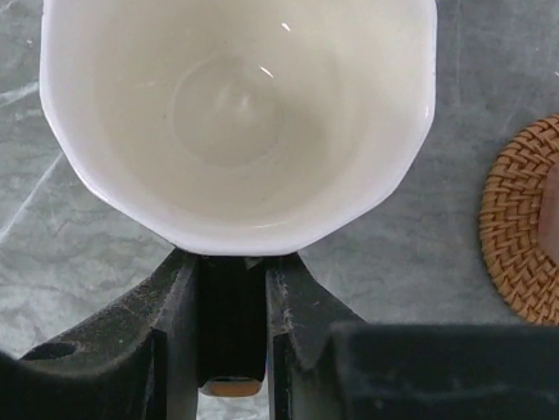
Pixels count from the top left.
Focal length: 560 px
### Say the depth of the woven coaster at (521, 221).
9.4 inches

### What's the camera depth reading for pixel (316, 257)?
9.2 inches

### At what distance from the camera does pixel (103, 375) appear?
1.7 inches

